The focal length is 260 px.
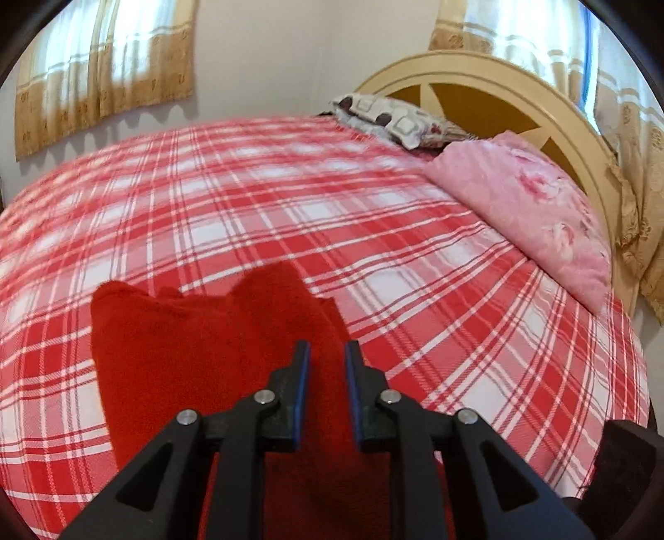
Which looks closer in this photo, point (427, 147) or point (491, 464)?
point (491, 464)

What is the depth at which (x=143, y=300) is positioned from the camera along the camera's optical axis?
6.82 inches

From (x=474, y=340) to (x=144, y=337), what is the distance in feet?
1.018

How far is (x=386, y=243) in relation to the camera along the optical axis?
1.116 ft

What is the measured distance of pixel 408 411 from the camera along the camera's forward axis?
67 millimetres

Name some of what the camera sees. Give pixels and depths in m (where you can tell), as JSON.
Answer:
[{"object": "red knitted garment", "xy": [199, 344], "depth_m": 0.155}, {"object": "patterned pillow", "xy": [394, 118], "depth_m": 0.752}, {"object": "red-and-white plaid sheet", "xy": [290, 199], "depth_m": 0.387}, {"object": "cream round headboard", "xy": [510, 83]}, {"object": "pink floral pillow", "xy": [535, 207], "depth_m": 0.400}]

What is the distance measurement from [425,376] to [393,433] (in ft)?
0.548

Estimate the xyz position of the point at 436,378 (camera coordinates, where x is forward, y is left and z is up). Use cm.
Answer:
(20.9, -10.4, -8.8)

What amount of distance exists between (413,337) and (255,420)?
0.207m

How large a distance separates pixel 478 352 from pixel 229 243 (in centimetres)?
31.2

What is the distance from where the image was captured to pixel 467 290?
29.7 cm

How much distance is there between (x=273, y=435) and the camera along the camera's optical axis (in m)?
0.063

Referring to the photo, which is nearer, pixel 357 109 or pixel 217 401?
pixel 217 401

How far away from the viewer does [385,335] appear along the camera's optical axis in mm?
237

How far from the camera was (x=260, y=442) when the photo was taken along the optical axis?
59mm

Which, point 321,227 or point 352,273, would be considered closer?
point 352,273

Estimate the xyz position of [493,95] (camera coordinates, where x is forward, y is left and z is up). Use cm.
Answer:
(62.2, -66.3, 73.9)

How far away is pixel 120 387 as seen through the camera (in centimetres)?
11.2
